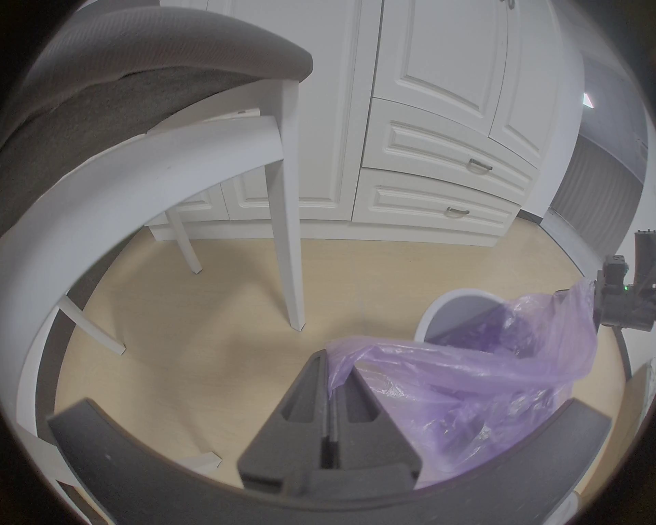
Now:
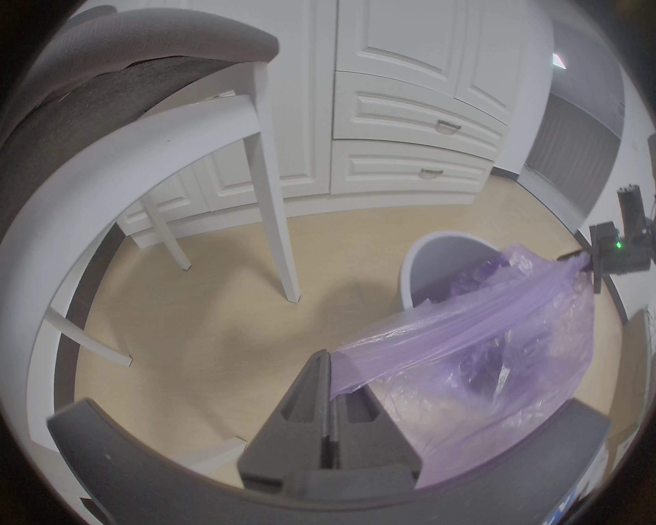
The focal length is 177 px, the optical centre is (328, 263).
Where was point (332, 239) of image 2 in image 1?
[347, 269]
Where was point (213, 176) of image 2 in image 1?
[237, 186]
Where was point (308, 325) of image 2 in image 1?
[306, 356]
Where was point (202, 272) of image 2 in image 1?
[211, 280]
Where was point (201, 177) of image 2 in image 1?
[225, 185]
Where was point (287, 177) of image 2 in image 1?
[310, 199]
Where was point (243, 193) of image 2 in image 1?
[264, 208]
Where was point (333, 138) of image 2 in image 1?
[362, 166]
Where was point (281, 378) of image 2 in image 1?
[270, 405]
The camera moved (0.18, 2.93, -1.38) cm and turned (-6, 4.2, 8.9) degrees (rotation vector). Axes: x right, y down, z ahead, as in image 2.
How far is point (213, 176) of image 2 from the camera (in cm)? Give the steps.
Match in image 1: (237, 186)
Lens distortion: too large to triangulate
Estimated depth: about 42.5 cm
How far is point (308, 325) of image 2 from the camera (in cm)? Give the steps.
Match in image 1: (306, 356)
Lens distortion: too large to triangulate
Estimated depth: about 37.2 cm
